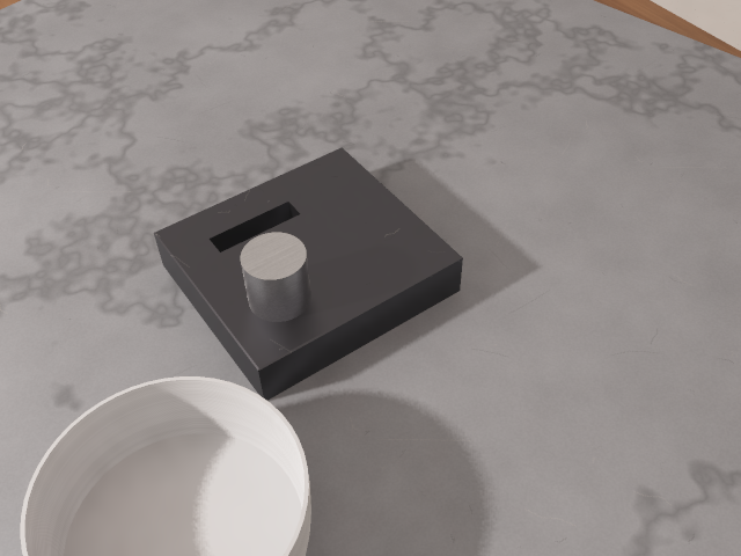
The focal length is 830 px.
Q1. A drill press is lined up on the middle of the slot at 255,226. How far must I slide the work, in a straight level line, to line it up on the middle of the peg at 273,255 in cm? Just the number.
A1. 3.5

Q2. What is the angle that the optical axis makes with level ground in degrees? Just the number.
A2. 48

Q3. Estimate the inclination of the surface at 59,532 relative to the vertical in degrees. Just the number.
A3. 9

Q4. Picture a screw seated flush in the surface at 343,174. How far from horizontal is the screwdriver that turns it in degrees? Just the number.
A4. 90

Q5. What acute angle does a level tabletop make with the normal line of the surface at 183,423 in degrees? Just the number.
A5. 9

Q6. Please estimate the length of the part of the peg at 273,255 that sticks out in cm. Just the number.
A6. 2.0

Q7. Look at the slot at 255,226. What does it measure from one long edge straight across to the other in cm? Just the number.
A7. 0.8

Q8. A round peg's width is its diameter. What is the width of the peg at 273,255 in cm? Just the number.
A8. 2.0

